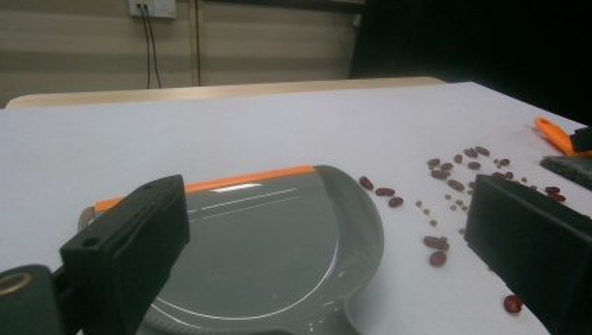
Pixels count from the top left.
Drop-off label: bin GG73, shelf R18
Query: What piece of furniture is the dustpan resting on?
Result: a white table
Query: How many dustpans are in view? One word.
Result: One
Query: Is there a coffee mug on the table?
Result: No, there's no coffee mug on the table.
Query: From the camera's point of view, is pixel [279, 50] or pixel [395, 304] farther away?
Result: pixel [279, 50]
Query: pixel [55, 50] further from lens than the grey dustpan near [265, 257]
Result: yes
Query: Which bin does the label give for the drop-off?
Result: bin GG73
